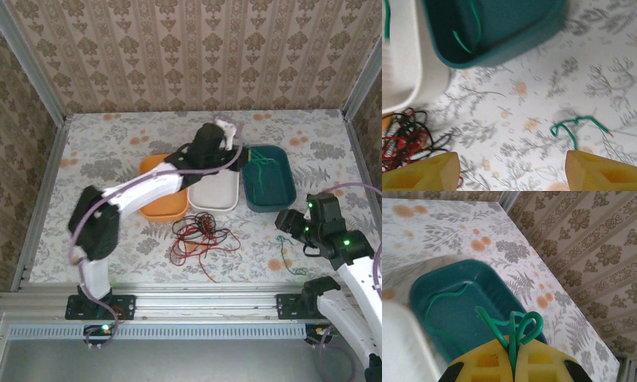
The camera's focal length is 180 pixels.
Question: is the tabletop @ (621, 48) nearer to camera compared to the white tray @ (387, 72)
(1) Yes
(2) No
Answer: 1

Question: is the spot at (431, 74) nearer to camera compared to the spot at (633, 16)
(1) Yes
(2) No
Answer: 2

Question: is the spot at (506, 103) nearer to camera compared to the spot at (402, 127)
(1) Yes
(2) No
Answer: 1

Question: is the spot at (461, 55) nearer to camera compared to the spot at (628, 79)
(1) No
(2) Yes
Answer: 1

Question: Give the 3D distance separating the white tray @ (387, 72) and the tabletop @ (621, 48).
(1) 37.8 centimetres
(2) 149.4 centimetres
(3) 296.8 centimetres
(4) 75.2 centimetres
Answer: 1

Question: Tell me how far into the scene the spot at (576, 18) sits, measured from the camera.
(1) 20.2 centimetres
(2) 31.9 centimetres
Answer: 1

